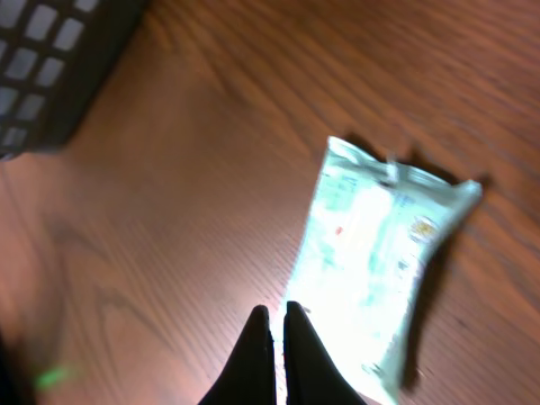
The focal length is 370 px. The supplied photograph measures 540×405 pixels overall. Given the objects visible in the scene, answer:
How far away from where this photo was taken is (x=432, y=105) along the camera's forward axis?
0.204 meters

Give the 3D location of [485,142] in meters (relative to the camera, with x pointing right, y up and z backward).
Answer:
(0.113, 0.032, -0.190)

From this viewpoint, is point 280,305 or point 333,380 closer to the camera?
point 333,380

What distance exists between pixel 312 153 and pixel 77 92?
0.770 feet

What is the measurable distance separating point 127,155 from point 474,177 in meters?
0.272

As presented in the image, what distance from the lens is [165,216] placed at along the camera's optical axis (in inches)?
11.73

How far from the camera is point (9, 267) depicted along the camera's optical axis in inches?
16.25

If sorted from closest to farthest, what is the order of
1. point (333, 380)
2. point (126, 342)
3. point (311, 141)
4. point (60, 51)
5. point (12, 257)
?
point (333, 380) → point (311, 141) → point (60, 51) → point (126, 342) → point (12, 257)

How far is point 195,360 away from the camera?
275 millimetres

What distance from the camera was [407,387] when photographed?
20.1 cm

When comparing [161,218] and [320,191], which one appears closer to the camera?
[320,191]

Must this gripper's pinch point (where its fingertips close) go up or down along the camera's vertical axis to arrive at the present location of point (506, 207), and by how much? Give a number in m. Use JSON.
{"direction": "up", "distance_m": 0.032}

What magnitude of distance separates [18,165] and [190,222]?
26.9cm

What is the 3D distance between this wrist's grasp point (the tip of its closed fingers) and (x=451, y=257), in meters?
0.140

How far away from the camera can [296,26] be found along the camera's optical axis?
249 mm

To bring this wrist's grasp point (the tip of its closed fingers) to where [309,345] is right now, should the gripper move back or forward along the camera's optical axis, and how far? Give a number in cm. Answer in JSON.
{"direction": "back", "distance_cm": 2.4}

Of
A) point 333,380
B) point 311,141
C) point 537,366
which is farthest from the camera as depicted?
point 311,141

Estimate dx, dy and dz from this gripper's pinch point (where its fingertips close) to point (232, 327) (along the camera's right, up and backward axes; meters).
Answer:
(-0.026, -0.055, -0.166)

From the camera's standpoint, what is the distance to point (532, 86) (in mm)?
181

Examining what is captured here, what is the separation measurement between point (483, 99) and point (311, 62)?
10.6 cm

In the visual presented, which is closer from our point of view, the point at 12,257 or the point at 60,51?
the point at 60,51

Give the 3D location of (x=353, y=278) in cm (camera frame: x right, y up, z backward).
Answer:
(4.9, -4.4, -21.3)

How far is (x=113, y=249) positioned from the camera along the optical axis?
1.075 feet

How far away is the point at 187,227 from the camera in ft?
0.940

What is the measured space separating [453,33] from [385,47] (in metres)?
0.037

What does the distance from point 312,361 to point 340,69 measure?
0.671 ft

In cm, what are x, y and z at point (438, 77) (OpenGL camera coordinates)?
(9.4, 7.0, -20.3)
